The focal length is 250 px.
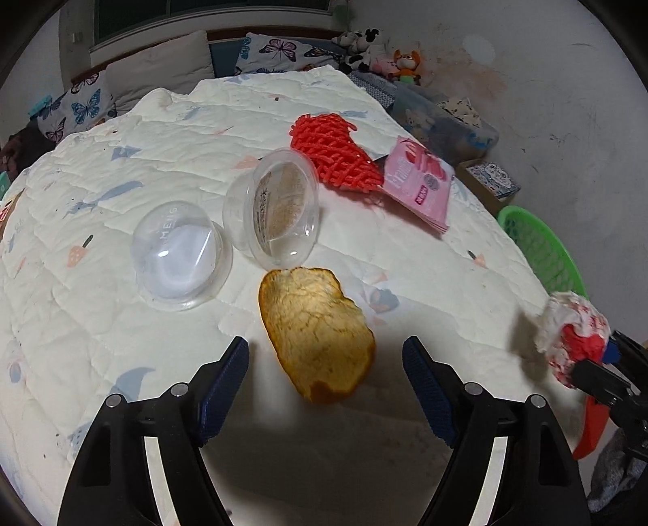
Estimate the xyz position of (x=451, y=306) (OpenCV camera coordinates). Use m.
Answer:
(0.089, 0.022, 0.156)

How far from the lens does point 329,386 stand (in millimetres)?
96

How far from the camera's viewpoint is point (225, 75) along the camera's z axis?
0.976 metres

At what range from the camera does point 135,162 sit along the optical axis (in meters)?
0.192

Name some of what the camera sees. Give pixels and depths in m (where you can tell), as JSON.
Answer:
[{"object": "bed", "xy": [425, 283], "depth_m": 0.163}, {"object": "clear dome lid", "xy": [180, 254]}, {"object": "orange peel", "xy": [316, 334], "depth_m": 0.106}, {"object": "clear tub", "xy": [280, 210]}]

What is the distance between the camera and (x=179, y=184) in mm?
179

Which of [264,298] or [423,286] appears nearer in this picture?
[264,298]

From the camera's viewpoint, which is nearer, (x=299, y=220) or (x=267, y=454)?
(x=267, y=454)

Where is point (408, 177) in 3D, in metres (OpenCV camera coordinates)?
(0.069, -0.079, 0.181)

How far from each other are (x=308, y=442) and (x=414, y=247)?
0.149m

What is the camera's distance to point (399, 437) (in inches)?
4.20

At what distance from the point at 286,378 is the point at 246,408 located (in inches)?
1.02

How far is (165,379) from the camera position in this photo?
10.4cm

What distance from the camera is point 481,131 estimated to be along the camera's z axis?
67.0 centimetres

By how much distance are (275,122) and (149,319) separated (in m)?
0.258

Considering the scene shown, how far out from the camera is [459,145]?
73.0 cm

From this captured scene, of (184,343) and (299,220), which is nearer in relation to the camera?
(184,343)

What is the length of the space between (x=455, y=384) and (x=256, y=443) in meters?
0.092
